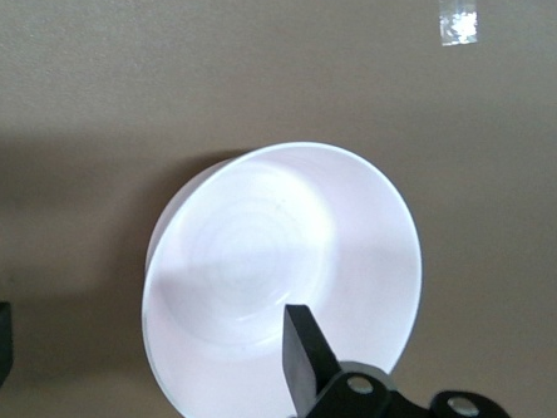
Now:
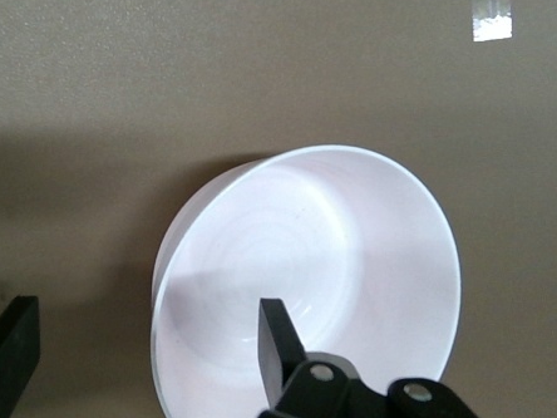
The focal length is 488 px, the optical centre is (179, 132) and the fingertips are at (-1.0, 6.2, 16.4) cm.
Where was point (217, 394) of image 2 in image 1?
[207, 367]
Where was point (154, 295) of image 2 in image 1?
[145, 279]
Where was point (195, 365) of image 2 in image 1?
[186, 342]
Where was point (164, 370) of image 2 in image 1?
[157, 349]
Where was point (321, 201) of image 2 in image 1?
[300, 193]
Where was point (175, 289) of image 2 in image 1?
[166, 272]
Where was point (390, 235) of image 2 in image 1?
[362, 227]
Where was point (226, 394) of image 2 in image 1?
[214, 367]
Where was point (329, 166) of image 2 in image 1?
[306, 161]
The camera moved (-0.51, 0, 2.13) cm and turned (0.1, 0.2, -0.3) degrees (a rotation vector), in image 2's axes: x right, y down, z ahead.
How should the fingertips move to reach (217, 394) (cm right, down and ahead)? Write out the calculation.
Same point in image 1: (207, 367)
Lens distortion: small
With the camera's turn undone = (207, 367) rotated by (-0.1, -0.2, 0.3) degrees = (204, 368)
Disparity in y = 368 − 394 = -26 px
Pixels from centre = 368 − 132 = 236 px
Depth = (focal length × move down − pixels from centre × move ahead) ÷ disparity = (488 × 0 − 236 × 2.13) ÷ (-26) = (0 − 502.68) ÷ (-26) = -502.68 ÷ (-26) = 19.3 cm
Right of the camera = (x − centre x) × depth ÷ focal length = (217 − 179) × 19.3 ÷ 488 = 1.5 cm
Down from the camera = (y − centre y) × depth ÷ focal length = (394 − 132) × 19.3 ÷ 488 = 10.4 cm
From the fingertips = (right, down, depth) − fingertips = (1.5, 10.4, 19.3) − (-1.0, 6.2, 16.4) = (2.5, 4.2, 2.9) cm
Between the fingers? no
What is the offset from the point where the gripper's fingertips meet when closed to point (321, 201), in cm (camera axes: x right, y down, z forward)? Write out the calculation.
Same point in image 1: (300, 193)
Lens distortion: small
With the camera's turn undone = (300, 193) rotated by (-0.1, -0.2, 0.3) degrees = (298, 194)
Disparity in x = 298 − 321 = -23 px
Pixels from centre = 298 − 179 = 119 px
Depth = (focal length × move right − pixels from centre × move ahead) ÷ disparity = (488 × (-0.51) − 119 × 2.13) ÷ (-23) = (-248.88 − 253.47) ÷ (-23) = -502.35 ÷ (-23) = 21.8 cm
Right of the camera = (x − centre x) × depth ÷ focal length = (321 − 179) × 21.8 ÷ 488 = 6.3 cm
Down from the camera = (y − centre y) × depth ÷ focal length = (201 − 132) × 21.8 ÷ 488 = 3.1 cm
From the fingertips = (right, down, depth) − fingertips = (6.3, 3.1, 21.8) − (-1.0, 6.2, 16.4) = (7.3, -3.1, 5.4) cm
Between the fingers? no
